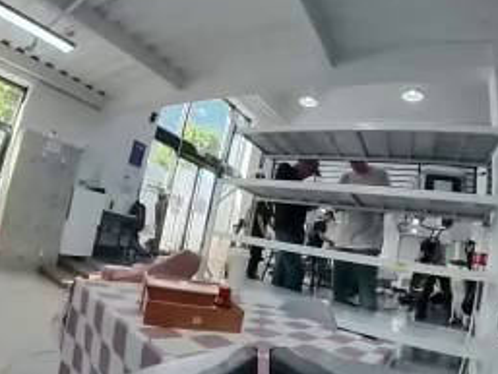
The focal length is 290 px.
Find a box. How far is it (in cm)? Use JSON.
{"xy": [157, 307], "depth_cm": 61.4}
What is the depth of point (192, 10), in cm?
230.4
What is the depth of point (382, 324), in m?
1.785
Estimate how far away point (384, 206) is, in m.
2.173
